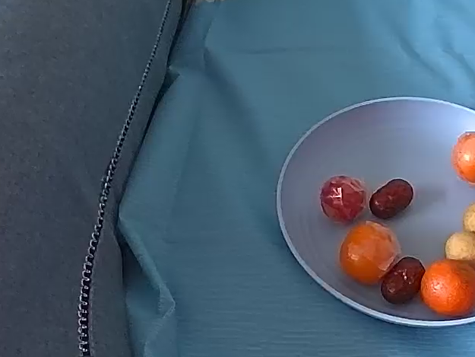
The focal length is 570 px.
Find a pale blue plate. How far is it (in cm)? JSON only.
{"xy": [380, 142], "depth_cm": 42.6}
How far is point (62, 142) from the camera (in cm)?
32.7
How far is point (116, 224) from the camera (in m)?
0.385
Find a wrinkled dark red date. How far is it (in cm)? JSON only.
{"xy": [393, 197], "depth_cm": 38.2}
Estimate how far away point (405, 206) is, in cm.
39.0
